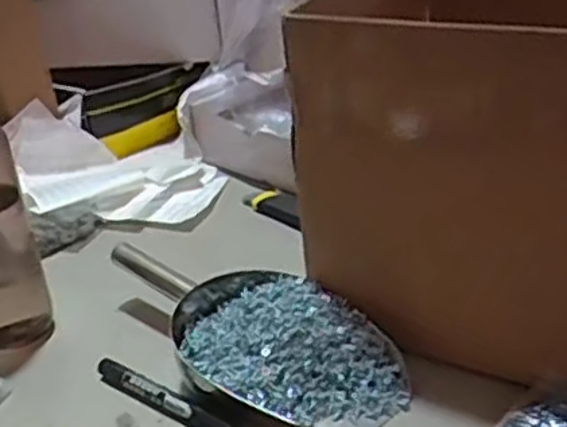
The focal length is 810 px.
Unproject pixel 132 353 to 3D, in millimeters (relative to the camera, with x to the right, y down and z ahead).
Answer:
(-116, 108, 614)

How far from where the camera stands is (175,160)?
2.997 feet

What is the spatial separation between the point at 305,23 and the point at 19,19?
46.9 centimetres

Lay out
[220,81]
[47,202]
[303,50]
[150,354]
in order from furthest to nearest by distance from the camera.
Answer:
[220,81] > [47,202] > [150,354] > [303,50]

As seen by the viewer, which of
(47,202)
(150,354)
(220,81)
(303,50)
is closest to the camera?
(303,50)

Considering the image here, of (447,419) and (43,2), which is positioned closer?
(447,419)

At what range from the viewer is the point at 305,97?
1.788ft

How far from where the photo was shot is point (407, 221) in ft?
1.85

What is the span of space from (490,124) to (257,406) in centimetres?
22.7

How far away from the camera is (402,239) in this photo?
57.5cm

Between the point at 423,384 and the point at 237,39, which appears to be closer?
the point at 423,384

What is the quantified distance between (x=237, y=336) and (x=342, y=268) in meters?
0.10

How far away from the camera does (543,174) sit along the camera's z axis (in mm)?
490

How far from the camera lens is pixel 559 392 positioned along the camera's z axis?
530 mm

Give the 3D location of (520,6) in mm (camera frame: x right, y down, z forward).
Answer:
(207, -181, 726)

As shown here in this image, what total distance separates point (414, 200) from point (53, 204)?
0.40 m

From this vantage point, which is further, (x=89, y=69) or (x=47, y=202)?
(x=89, y=69)

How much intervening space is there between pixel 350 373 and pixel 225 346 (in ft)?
0.29

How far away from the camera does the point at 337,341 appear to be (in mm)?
568

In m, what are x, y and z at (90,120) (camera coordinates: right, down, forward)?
(-0.234, -0.113, 0.975)

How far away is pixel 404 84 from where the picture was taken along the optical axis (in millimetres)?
511

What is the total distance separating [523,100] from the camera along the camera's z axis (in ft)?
1.55

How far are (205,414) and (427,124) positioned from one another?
0.24m
